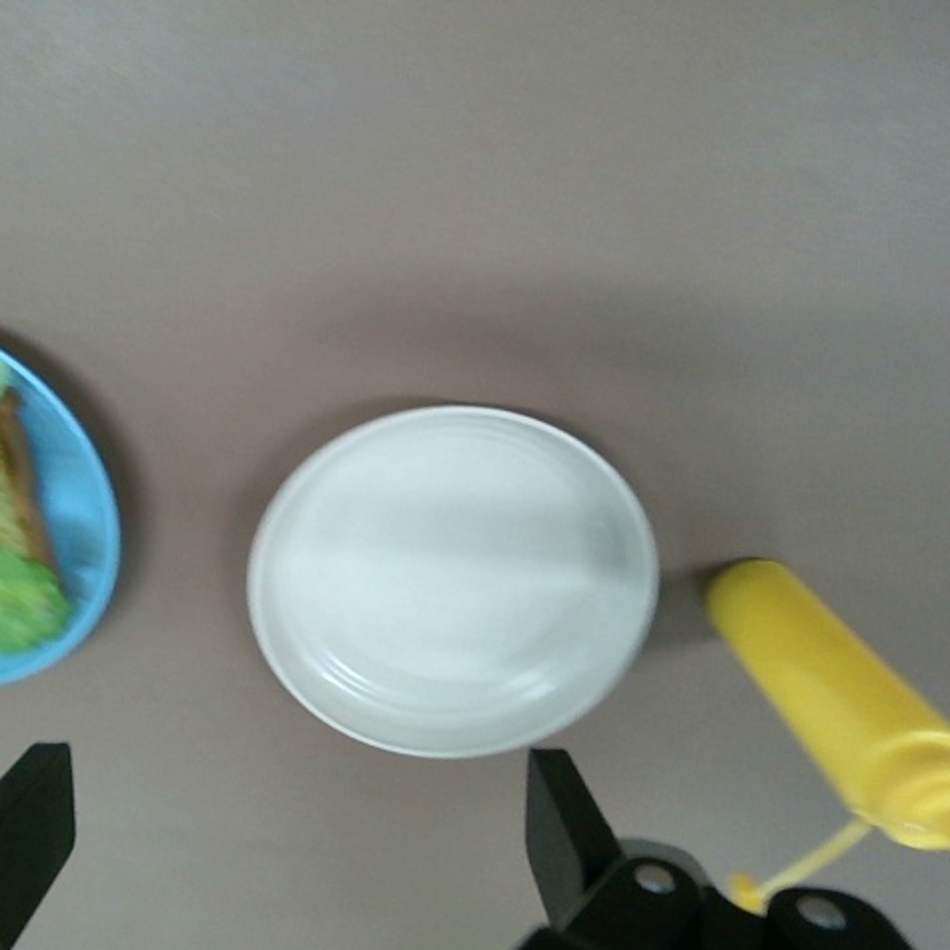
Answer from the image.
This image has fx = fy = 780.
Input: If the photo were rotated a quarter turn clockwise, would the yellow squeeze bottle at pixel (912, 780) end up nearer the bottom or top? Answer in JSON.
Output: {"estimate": "bottom"}
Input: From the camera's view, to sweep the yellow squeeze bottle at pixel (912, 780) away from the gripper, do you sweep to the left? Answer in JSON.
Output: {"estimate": "no"}
